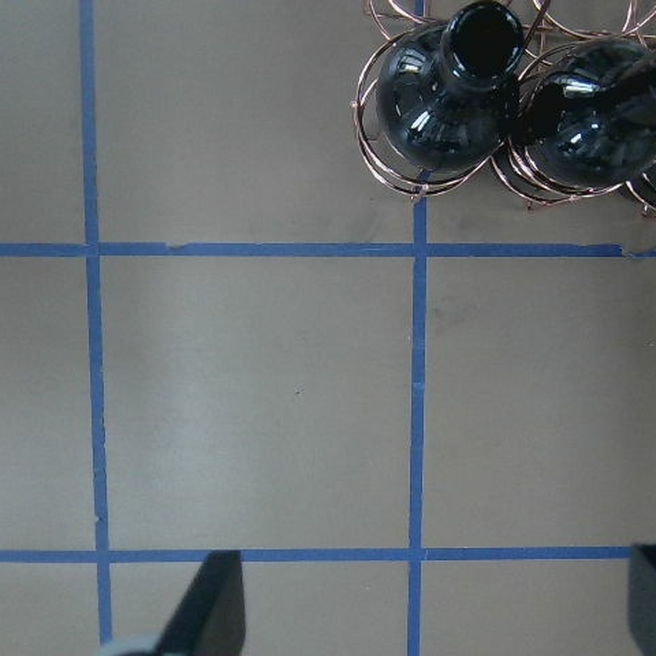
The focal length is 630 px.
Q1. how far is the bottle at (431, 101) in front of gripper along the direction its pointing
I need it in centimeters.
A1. 15.0

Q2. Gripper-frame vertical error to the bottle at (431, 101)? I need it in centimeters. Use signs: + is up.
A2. 15.1

